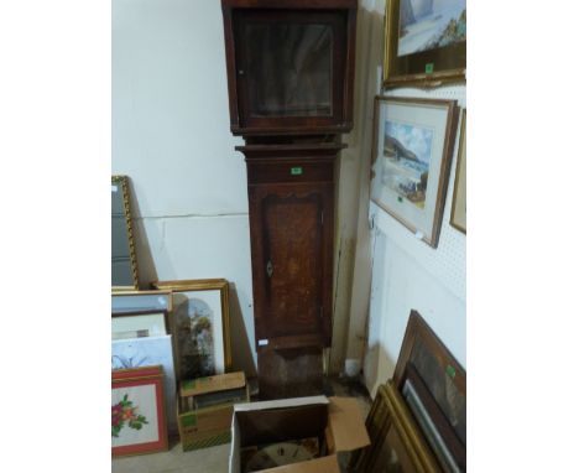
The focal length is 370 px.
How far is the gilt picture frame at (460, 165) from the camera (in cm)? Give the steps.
Edges: (462, 109), (462, 233)
Physical span ~ 31.5 cm
Span in pixels = 233 - 109 = 124 px
Depth = focal length * physical span / span in pixels = 370 * 31.5 / 124 = 94.0 cm
